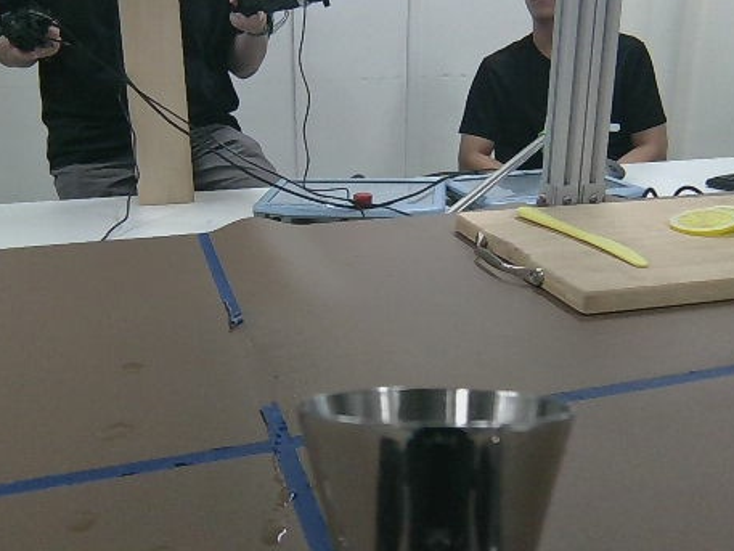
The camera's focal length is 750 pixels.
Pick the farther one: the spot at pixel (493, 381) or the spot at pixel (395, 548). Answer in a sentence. Comparing how far the spot at pixel (493, 381) and the spot at pixel (395, 548) are from the camera, the farther is the spot at pixel (493, 381).
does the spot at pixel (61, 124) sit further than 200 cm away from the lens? no
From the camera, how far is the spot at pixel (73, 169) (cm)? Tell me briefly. The depth of the spot at pixel (73, 169) is 156 cm.
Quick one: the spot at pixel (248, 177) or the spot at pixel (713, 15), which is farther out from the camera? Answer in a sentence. From the camera's viewpoint, the farther of the spot at pixel (713, 15) and the spot at pixel (248, 177) is the spot at pixel (713, 15).
